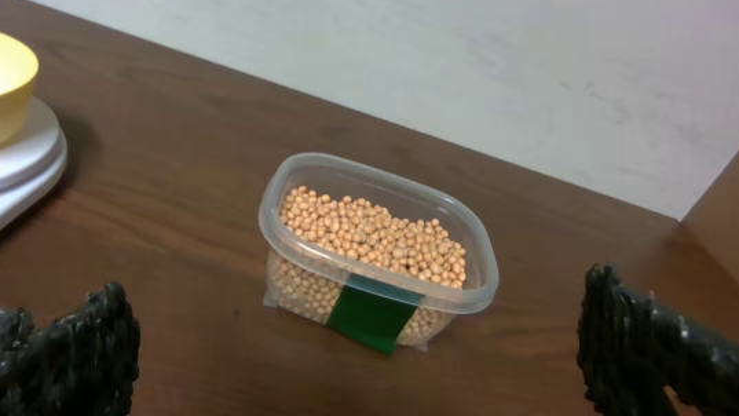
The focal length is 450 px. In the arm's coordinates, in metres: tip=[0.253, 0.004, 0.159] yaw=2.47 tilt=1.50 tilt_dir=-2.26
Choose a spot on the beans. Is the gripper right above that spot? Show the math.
Beans: pixel (373, 236)
Where the gripper would land: below the picture
Gap right in the picture ~ 0.049 m
Gap up in the picture ~ 0.177 m
Picture right, in the arm's axes = (cos(yaw), sin(yaw)) = (cos(2.47), sin(2.47)) = (-0.783, 0.622)
Picture up, in the arm's axes = (-sin(yaw), cos(yaw)) = (-0.622, -0.783)
Move = gap right * picture right + gap up * picture up = 0.049 * (-0.783, 0.622) + 0.177 * (-0.622, -0.783) = (-0.148, -0.108) m
Goal = tip + move = (0.253, 0.004) + (-0.148, -0.108) = (0.105, -0.104) m
Distance to move = sqrt((-0.148)**2 + (-0.108)**2) = 0.183 m
Lined up (within 0.02 m)? 0.183 >= 0.02, so no
